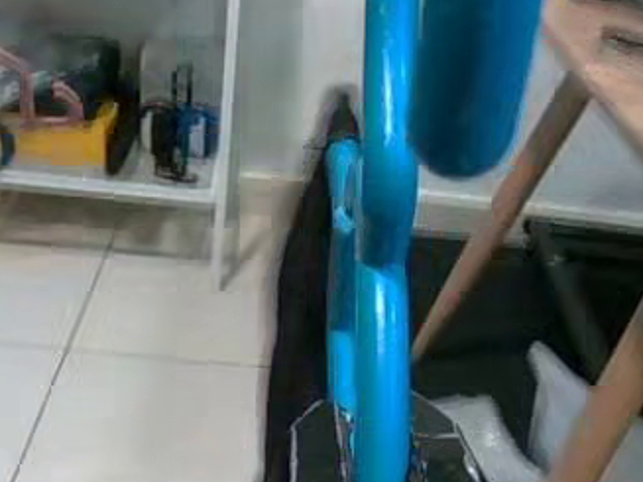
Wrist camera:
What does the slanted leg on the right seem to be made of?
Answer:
It seems to be made of wood.
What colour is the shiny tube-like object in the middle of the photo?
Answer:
Bright blue
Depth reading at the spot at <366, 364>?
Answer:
3.5 in.
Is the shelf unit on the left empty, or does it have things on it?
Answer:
It has things on it
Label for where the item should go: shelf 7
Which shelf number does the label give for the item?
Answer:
Shelf 7
